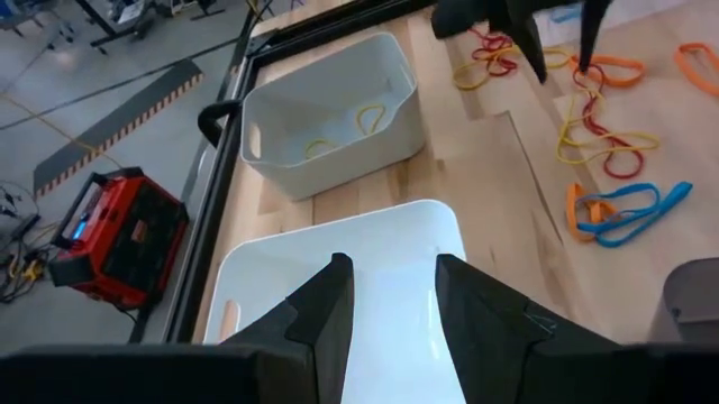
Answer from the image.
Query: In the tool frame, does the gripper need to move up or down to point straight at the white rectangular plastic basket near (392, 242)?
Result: down
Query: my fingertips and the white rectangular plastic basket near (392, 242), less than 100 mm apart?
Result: no
